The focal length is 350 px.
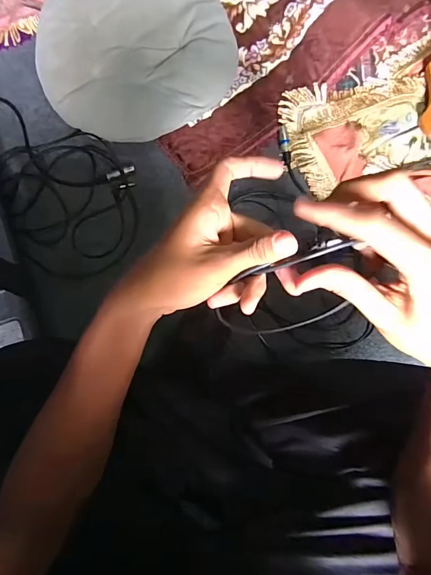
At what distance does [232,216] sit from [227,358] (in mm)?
384

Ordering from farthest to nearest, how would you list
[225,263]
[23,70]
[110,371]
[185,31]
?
1. [23,70]
2. [185,31]
3. [110,371]
4. [225,263]

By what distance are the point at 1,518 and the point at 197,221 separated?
29.4 cm

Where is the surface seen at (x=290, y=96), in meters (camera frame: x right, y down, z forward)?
(0.143, -0.367, 0.658)

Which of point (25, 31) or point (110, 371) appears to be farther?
point (25, 31)

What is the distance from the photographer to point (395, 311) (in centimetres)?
23.2

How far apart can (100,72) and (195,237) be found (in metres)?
0.569

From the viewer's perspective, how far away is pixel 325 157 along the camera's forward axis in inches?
25.11

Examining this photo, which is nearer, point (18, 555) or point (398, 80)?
point (18, 555)

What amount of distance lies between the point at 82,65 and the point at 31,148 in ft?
0.616

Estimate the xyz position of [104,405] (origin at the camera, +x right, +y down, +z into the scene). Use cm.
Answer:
(-9.7, 10.1, 31.2)

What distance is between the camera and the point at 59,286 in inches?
24.87

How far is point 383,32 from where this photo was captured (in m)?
0.625

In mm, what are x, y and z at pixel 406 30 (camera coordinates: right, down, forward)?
(373, -504, 670)

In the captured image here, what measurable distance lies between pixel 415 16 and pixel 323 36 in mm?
207

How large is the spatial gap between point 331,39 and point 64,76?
0.501 meters

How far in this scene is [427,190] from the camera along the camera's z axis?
0.604 m

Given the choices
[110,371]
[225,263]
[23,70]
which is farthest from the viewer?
[23,70]

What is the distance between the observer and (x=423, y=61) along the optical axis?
25.63 inches

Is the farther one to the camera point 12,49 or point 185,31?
point 12,49

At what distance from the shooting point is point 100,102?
645mm

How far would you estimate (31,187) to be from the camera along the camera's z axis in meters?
0.666

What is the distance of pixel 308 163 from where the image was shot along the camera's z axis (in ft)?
2.110
